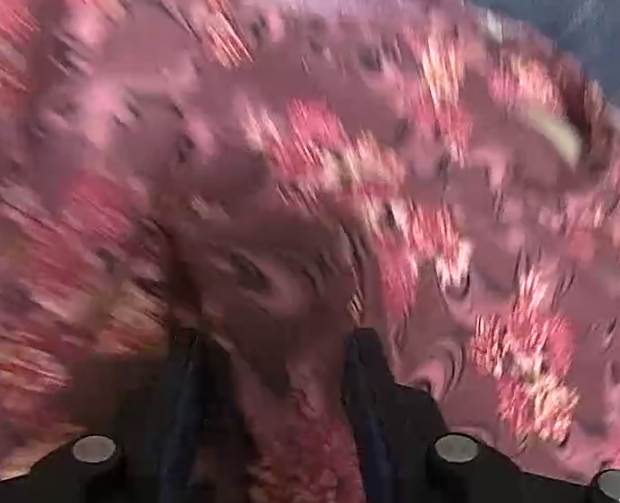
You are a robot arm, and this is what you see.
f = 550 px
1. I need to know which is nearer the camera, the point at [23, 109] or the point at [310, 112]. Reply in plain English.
From the camera's viewpoint, the closer of the point at [23, 109] and the point at [310, 112] is the point at [23, 109].
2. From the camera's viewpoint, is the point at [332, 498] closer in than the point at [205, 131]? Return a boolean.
True
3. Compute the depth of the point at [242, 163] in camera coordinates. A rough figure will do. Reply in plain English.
The point at [242, 163] lies at roughly 179 millimeters from the camera.
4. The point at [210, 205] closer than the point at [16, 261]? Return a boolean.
False
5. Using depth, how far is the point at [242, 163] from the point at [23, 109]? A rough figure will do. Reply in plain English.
The estimated distance from the point at [23, 109] to the point at [242, 163] is 75 millimeters.
